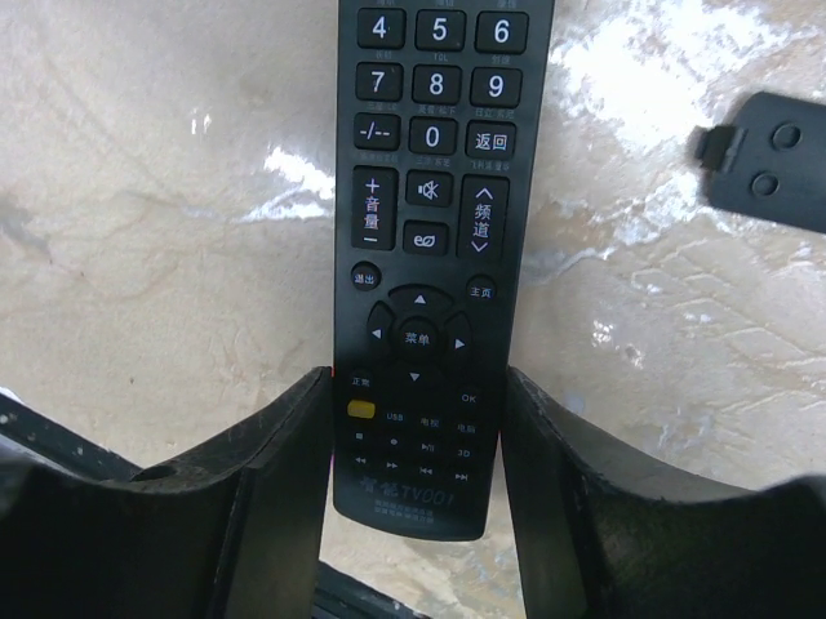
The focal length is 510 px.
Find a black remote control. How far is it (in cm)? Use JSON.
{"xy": [443, 76], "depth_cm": 10.9}
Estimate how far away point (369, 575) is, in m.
0.191
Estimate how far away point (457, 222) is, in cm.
11.8
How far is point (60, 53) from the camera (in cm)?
13.8
